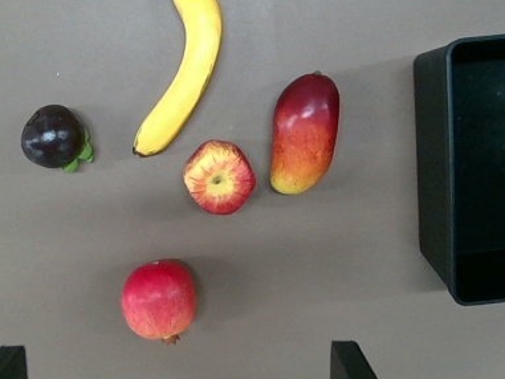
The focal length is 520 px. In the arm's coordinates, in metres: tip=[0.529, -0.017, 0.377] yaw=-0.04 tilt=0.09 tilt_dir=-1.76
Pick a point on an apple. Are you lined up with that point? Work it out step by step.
Apple: at (218, 171)
Where the gripper would land: (208, 166)
Offset right in the image ≈ 0.009 m
Offset up in the image ≈ -0.005 m
Image right, in the arm's axes = (cos(yaw), sin(yaw)) = (cos(-0.04), sin(-0.04)) = (0.999, -0.040)
Image up, in the arm's axes = (-sin(yaw), cos(yaw)) = (0.040, 0.999)
Move = offset right × image right + offset up × image up = 0.009 × (0.999, -0.040) + (-0.005) × (0.040, 0.999) = (0.009, -0.005) m
New position = tip + move = (0.529, -0.017) + (0.009, -0.005) = (0.538, -0.022) m
Distance to move = √(0.009² + (-0.005)²) = 0.010 m
Lined up (within 0.02 m)? 0.010 < 0.02, so yes
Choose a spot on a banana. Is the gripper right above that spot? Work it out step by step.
Banana: at (194, 1)
Where the gripper would land: (208, 166)
Offset right in the image ≈ -0.011 m
Offset up in the image ≈ 0.154 m
Image right, in the arm's axes = (cos(yaw), sin(yaw)) = (cos(-0.04), sin(-0.04)) = (0.999, -0.040)
Image up, in the arm's axes = (-sin(yaw), cos(yaw)) = (0.040, 0.999)
Move = offset right × image right + offset up × image up = -0.011 × (0.999, -0.040) + 0.154 × (0.040, 0.999) = (-0.005, 0.154) m
New position = tip + move = (0.529, -0.017) + (-0.005, 0.154) = (0.524, 0.137) m
Distance to move = √((-0.005)² + 0.154²) = 0.154 m
Lined up (within 0.02 m)? 0.154 ≥ 0.02, so no
